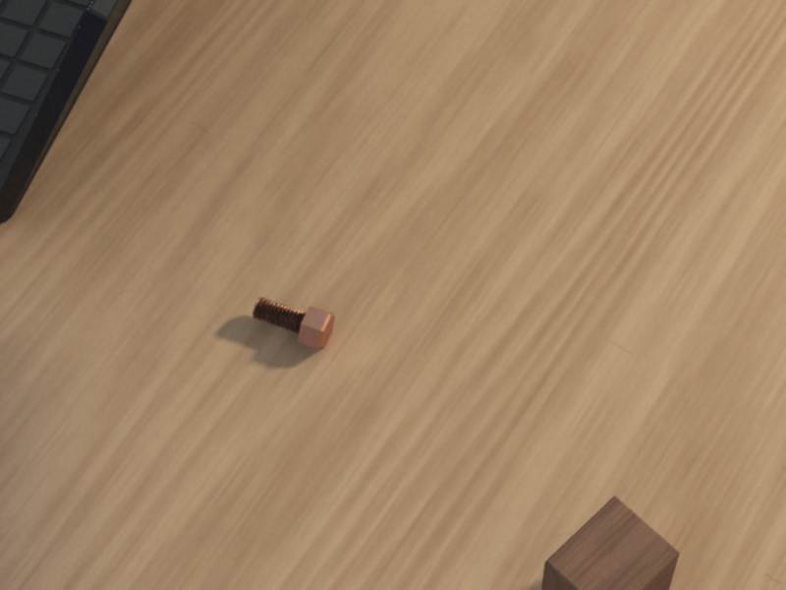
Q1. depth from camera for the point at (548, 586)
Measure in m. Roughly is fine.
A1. Roughly 0.73 m.

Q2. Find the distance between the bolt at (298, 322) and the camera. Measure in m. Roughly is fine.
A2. Roughly 0.81 m.

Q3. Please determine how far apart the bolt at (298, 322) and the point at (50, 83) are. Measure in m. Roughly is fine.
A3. Roughly 0.17 m.

